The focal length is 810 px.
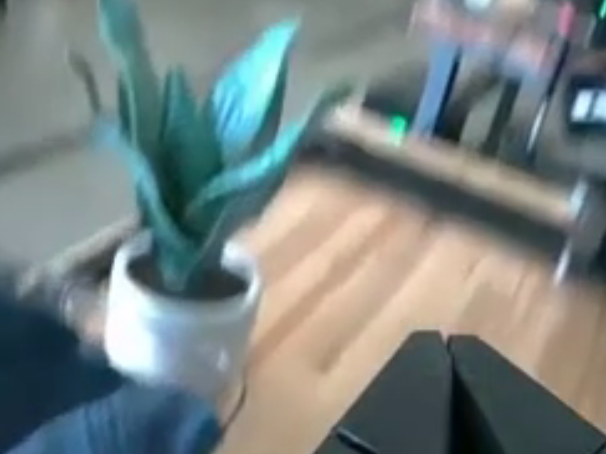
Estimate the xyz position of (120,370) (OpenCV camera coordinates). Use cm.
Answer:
(-9.3, 7.4, 42.4)

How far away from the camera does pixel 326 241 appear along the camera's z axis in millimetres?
733

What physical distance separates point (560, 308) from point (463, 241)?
0.120 metres

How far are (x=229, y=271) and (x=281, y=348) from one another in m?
0.081

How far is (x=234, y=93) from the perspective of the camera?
0.544 meters

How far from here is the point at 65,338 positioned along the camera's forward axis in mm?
403

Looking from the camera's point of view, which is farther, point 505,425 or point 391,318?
point 391,318

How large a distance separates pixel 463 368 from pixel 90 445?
0.296m

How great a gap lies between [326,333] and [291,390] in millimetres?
73

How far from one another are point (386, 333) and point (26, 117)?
2.183 metres

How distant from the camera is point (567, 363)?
638 mm

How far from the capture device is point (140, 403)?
1.223 feet

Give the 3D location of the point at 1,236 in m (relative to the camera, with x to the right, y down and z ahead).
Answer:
(-0.713, 0.025, 1.996)

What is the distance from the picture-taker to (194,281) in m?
0.521

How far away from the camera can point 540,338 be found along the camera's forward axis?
26.15 inches

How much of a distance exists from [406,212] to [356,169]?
9.2 centimetres

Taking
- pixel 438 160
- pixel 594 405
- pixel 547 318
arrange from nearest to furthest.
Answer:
pixel 594 405 → pixel 547 318 → pixel 438 160

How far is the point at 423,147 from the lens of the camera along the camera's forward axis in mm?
975

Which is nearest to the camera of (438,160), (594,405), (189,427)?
(189,427)

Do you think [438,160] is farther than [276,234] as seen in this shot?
Yes

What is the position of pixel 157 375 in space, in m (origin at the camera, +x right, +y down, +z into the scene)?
(-0.090, 0.094, 0.518)

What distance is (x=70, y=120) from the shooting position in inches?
102.89

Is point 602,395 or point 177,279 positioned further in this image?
point 602,395
